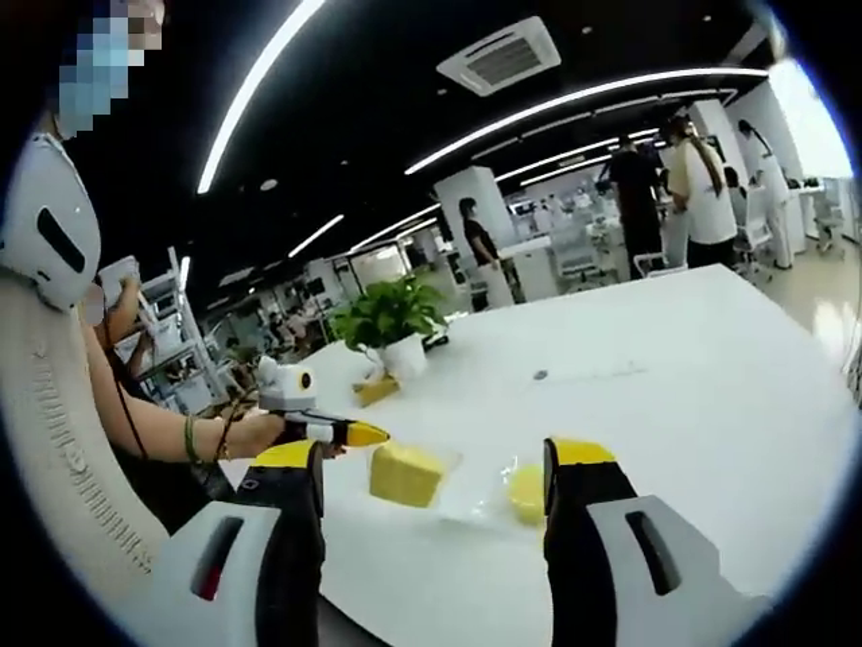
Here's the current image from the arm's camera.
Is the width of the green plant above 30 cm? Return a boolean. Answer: False
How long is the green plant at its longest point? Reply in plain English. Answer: around 36.0 cm
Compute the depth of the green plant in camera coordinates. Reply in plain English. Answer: About 84.8 cm from the camera.
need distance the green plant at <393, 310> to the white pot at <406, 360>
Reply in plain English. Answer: Around 16.5 cm, point to point.
